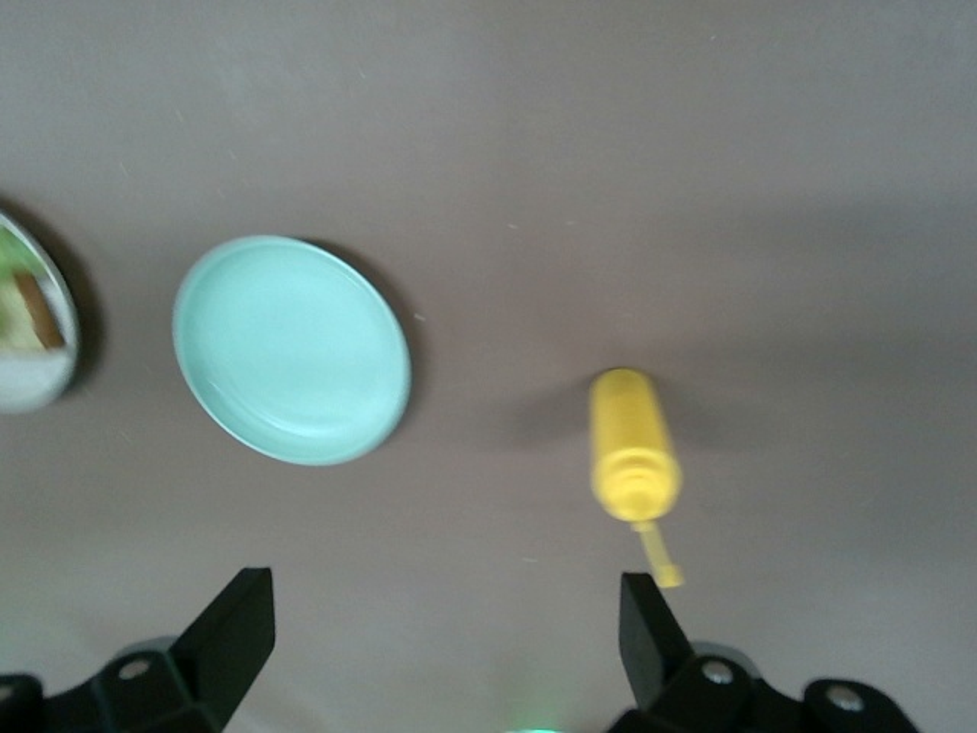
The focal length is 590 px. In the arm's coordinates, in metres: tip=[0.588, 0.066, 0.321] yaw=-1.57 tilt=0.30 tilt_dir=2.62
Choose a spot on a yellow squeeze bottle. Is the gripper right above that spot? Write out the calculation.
Yellow squeeze bottle: pixel (635, 466)
Going straight down, the gripper lands at: (536, 296)
Error right in the picture ~ 0.069 m
Error up in the picture ~ -0.064 m
Picture right, in the arm's axes = (cos(yaw), sin(yaw)) = (cos(-1.57), sin(-1.57)) = (0.001, -1.000)
Picture up, in the arm's axes = (-sin(yaw), cos(yaw)) = (1.000, 0.001)
Move = error right * picture right + error up * picture up = 0.069 * (0.001, -1.000) + (-0.064) * (1.000, 0.001) = (-0.064, -0.069) m
Target = tip + move = (0.588, 0.066) + (-0.064, -0.069) = (0.524, -0.003) m
Distance to move = sqrt((-0.064)**2 + (-0.069)**2) = 0.094 m
Lined up (within 0.02 m)? 0.094 >= 0.02, so no
